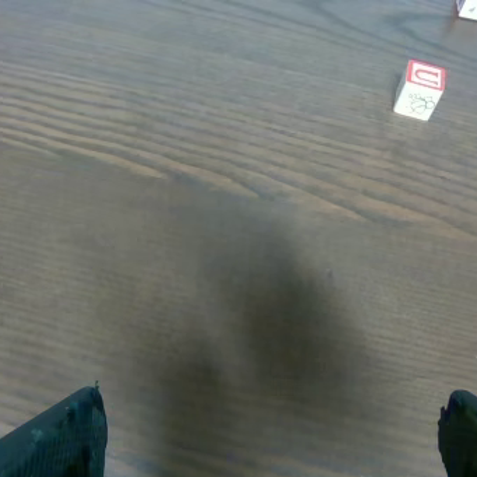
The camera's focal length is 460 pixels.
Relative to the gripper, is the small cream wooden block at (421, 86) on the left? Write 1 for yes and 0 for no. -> 0
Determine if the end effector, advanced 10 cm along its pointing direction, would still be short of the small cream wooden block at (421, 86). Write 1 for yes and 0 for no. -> 1
